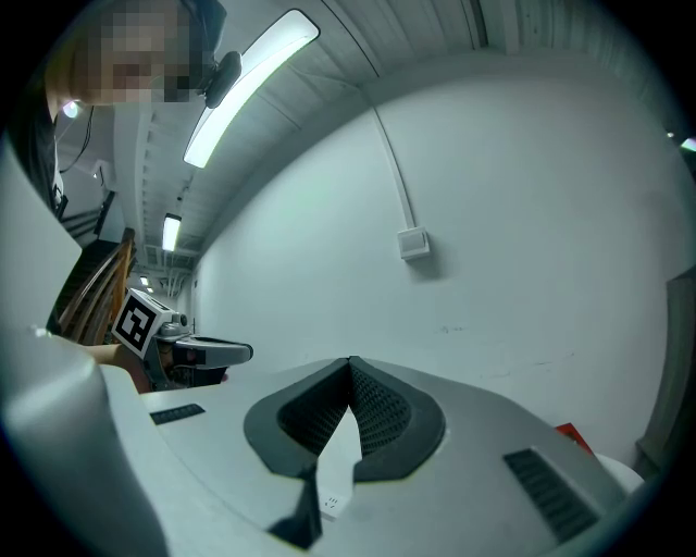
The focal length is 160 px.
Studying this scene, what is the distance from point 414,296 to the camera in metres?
0.48

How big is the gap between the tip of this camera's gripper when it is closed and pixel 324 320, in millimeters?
569

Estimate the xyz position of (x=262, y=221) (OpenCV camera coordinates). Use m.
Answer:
(-0.616, -0.395, 1.068)

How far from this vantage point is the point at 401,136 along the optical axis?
0.56 m

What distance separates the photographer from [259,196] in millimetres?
1185

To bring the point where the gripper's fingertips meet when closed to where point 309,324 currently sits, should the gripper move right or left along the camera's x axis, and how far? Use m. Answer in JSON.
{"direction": "left", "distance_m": 0.166}

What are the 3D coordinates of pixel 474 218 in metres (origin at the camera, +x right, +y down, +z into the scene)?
(0.374, -0.173, 0.403)

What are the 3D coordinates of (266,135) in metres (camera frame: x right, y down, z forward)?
(-0.701, -1.212, 1.066)

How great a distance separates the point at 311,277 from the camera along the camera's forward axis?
721 mm

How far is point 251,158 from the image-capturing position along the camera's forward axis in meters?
1.26

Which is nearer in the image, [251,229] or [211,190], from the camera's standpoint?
[251,229]

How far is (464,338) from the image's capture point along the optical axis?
386 mm

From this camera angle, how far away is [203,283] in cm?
197.0

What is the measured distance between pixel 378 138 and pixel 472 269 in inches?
26.90

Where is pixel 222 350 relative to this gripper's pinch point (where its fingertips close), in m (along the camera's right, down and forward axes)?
(-0.154, 0.042, 0.063)

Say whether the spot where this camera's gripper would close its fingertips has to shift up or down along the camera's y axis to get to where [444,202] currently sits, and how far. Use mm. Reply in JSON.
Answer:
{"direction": "up", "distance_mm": 288}

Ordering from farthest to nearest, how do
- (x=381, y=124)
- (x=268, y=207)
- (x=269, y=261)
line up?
(x=268, y=207) → (x=269, y=261) → (x=381, y=124)

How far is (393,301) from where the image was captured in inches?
20.22

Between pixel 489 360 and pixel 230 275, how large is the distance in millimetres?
1772

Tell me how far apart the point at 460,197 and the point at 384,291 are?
0.39 metres

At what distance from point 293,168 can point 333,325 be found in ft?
3.38

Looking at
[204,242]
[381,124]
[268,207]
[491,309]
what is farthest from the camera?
[204,242]

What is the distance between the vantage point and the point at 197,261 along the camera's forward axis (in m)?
2.54

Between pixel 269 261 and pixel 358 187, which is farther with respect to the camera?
pixel 269 261

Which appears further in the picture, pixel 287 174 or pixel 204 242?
pixel 204 242

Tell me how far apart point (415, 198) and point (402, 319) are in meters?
0.41

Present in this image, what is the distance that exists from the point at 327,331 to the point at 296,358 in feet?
0.83
